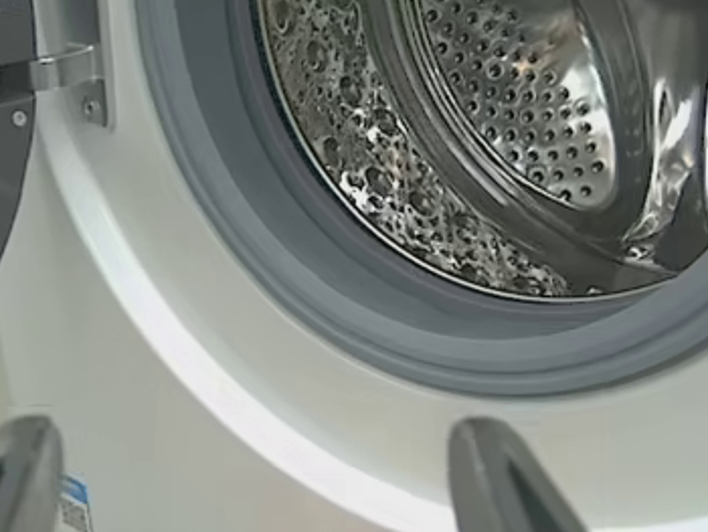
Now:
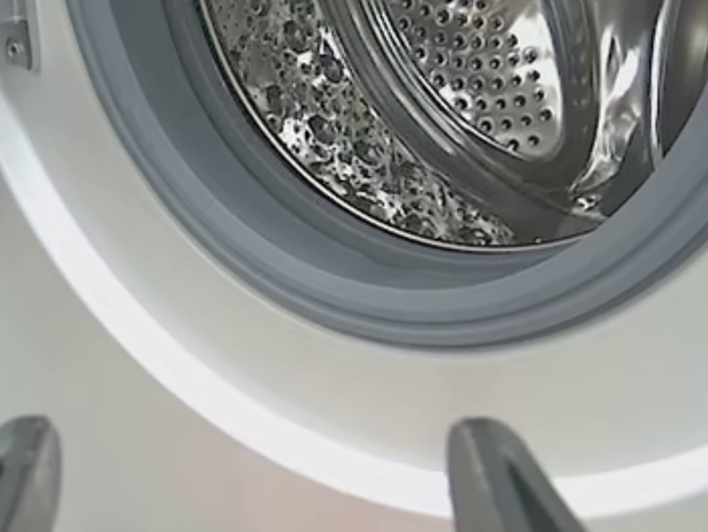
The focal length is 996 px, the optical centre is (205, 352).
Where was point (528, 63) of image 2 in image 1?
[580, 115]
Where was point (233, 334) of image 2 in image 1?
[300, 382]
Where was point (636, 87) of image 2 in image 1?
[688, 138]
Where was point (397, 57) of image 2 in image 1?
[449, 109]
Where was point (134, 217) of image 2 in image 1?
[203, 267]
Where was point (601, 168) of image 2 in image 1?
[655, 218]
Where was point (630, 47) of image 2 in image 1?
[682, 99]
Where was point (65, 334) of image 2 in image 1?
[132, 380]
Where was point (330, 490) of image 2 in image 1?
out of view
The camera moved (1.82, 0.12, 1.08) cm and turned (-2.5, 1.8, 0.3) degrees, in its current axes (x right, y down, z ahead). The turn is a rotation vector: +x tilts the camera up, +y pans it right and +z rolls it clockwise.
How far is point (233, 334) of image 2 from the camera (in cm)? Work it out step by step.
Same point in image 1: (300, 382)
Lens distortion: small
With the camera's turn undone = (300, 382) rotated by (2.5, -1.8, -0.3) degrees = (269, 338)
Parallax in x = 269 − 233 = 36 px
Pixels from centre = 269 − 205 = 64 px
Depth = (focal length × move right − pixels from centre × move ahead) ÷ parallax = (996 × 1.82 − 64 × 1.08) ÷ 36 = (1812.72 − 69.12) ÷ 36 = 1743.6 ÷ 36 = 48.4 cm
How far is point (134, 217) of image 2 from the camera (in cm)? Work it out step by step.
Same point in image 1: (203, 267)
Lens distortion: small
With the camera's turn undone = (203, 267) rotated by (2.5, -1.8, -0.3) degrees = (171, 223)
Parallax in x = 171 − 134 = 37 px
Pixels from centre = 171 − 205 = -34 px
Depth = (focal length × move right − pixels from centre × move ahead) ÷ parallax = (996 × 1.82 − (-34) × 1.08) ÷ 37 = (1812.72 − (-36.72)) ÷ 37 = 1849.44 ÷ 37 = 50.0 cm
